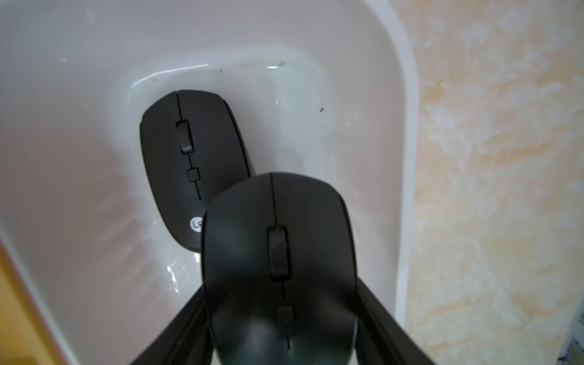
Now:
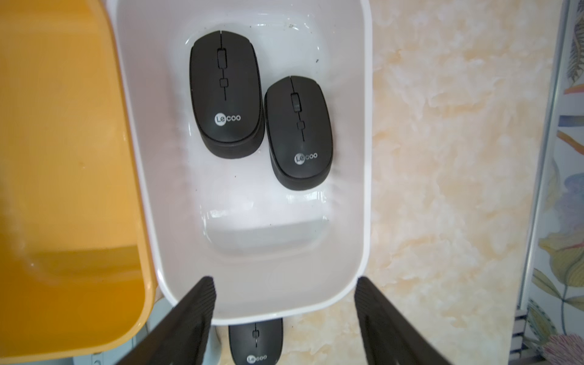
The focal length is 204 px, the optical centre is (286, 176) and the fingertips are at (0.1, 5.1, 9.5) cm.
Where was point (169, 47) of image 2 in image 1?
[104, 117]
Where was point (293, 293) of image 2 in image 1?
out of view
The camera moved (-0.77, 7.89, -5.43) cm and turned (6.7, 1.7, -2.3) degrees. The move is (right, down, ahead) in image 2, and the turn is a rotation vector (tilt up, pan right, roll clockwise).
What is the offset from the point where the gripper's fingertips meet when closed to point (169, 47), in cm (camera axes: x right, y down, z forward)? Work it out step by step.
In image 1: (104, 117)
Lens distortion: small, but non-square pixels can throw off triangulation
Depth by eye ~ 17.0 cm
Right of the camera ~ -9.8 cm
Down from the camera ~ -10.0 cm
From the fingertips = (right, down, depth) - fingertips = (-9.8, -10.0, 17.0) - (0.1, 5.1, 9.5) = (-9.9, -15.1, 7.5) cm
Is that point where the fingertips would close? no
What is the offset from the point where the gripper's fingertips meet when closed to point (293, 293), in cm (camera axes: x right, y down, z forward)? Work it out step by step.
In image 1: out of view, so can't triangulate
Depth by eye ~ 18.0 cm
Right of the camera ~ 0.6 cm
Down from the camera ~ 9.6 cm
From the fingertips = (right, down, depth) - fingertips = (0.6, 9.6, 18.0) - (0.1, 5.1, 9.5) = (0.5, 4.5, 8.5) cm
Is that point where the fingertips would close? no
